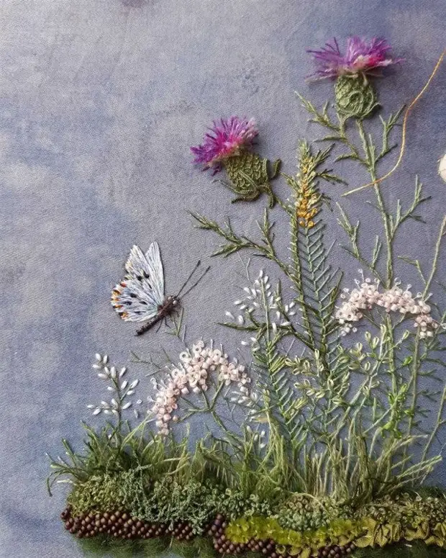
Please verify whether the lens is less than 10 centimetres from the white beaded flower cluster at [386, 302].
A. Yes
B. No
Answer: B
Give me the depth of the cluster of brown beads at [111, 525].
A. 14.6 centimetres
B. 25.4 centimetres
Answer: B
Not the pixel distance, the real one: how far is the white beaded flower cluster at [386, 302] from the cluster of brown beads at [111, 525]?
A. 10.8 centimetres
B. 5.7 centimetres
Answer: A
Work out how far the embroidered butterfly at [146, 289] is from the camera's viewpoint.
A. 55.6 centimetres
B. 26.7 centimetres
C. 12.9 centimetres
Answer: B
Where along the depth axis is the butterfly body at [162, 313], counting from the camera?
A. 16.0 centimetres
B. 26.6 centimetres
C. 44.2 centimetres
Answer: B
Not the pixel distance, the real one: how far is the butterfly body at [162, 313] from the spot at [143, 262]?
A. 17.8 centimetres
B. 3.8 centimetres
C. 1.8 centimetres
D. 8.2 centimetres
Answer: C
